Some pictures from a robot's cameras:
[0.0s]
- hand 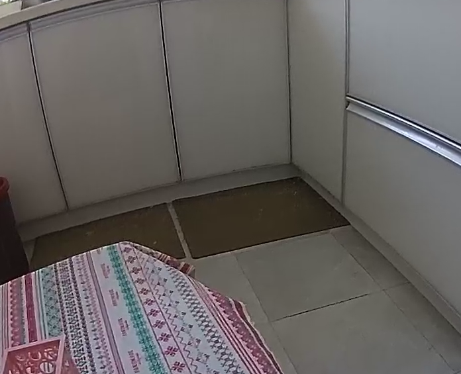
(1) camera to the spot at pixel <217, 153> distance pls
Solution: 1420 millimetres or so.
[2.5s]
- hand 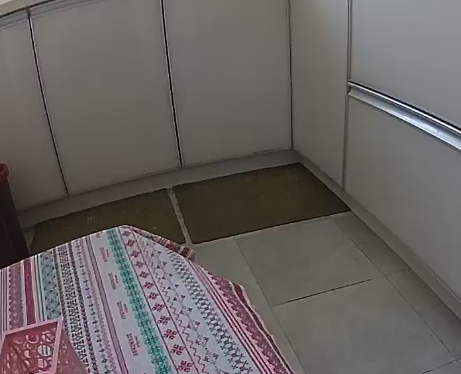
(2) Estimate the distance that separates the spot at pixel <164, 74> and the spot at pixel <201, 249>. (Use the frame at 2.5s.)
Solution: Looks like 576 millimetres.
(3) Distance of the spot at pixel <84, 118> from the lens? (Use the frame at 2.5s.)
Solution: Depth: 1255 millimetres.
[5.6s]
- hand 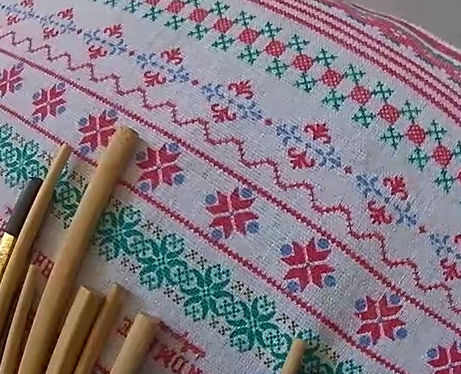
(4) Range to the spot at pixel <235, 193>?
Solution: Depth: 129 millimetres.
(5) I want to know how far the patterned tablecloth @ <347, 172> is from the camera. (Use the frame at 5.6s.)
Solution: 126 millimetres or so.
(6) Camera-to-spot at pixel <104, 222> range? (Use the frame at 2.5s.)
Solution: 1307 millimetres.
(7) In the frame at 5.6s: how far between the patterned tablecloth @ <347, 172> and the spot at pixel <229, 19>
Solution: roughly 74 millimetres
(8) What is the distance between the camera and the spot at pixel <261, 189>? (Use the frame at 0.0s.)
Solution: Roughly 1485 millimetres.
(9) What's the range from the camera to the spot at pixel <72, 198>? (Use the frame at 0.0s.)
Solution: The camera is 1335 millimetres from the spot at pixel <72, 198>.
